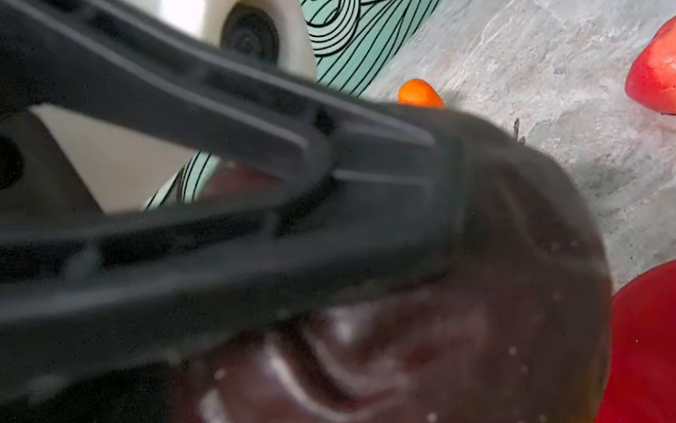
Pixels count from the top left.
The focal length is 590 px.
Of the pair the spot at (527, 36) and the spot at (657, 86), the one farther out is the spot at (527, 36).
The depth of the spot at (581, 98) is 452 millimetres.
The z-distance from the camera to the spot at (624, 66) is 446 millimetres.
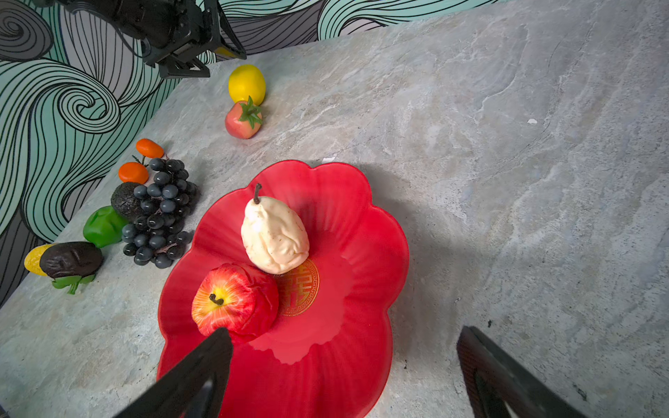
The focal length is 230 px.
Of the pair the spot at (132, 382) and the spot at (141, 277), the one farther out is the spot at (141, 277).
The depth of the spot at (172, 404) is 70 millimetres.
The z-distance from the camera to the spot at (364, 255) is 236 millimetres.
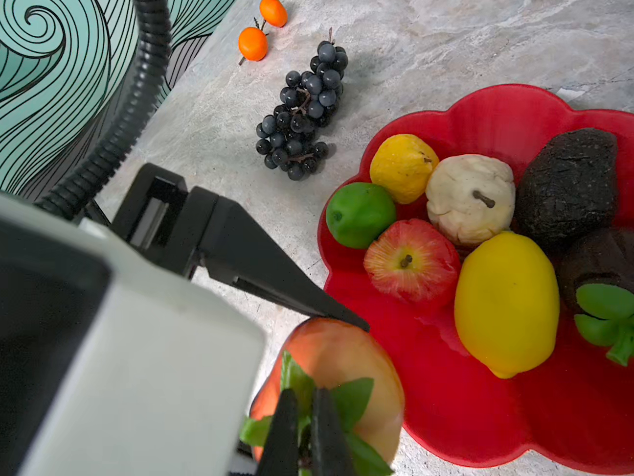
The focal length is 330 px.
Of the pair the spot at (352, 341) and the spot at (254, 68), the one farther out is the spot at (254, 68).
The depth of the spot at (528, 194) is 238 millimetres.
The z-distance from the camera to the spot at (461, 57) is 361 millimetres.
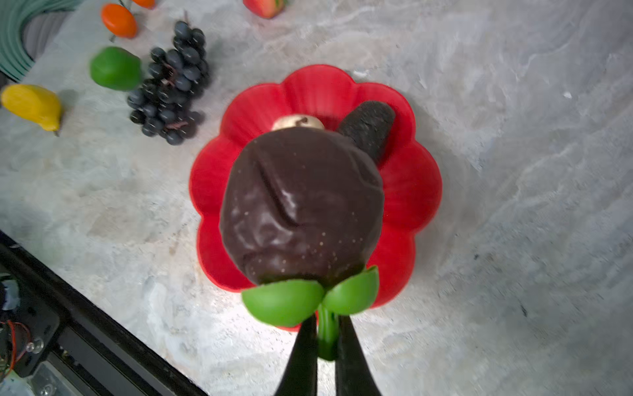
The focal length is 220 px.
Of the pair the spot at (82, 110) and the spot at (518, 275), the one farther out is the spot at (82, 110).
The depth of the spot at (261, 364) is 235 millimetres.
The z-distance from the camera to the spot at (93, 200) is 314 millimetres.
